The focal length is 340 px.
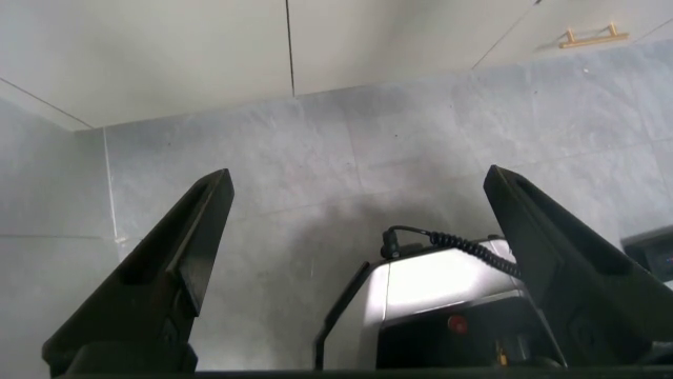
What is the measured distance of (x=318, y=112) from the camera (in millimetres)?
822

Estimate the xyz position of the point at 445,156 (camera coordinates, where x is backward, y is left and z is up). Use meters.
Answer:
(-0.831, -0.272, 0.090)

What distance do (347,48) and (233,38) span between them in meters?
0.193

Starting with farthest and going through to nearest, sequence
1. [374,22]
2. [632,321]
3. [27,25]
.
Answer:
1. [374,22]
2. [27,25]
3. [632,321]

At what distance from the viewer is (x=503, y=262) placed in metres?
0.547

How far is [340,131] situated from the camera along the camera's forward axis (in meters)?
0.819

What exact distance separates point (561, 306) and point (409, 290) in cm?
46.5

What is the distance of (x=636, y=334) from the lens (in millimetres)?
71

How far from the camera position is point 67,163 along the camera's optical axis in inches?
24.64

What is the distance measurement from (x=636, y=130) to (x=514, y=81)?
35.3 centimetres

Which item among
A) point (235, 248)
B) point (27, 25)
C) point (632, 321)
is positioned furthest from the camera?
point (235, 248)

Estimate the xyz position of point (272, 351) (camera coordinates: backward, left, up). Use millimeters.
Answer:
(-733, 133, -342)

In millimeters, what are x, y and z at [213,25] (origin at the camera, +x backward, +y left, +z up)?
(-441, 157, 218)

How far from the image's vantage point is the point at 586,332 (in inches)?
3.33

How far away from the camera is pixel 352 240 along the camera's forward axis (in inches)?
30.76

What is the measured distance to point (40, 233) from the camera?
1.746ft

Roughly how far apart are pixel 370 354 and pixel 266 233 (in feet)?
1.166

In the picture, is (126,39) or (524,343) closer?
(126,39)

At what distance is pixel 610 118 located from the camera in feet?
2.926

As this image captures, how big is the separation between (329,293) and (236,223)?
0.855 feet

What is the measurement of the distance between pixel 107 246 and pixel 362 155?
58.6cm

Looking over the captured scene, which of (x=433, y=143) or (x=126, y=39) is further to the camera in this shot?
(x=433, y=143)
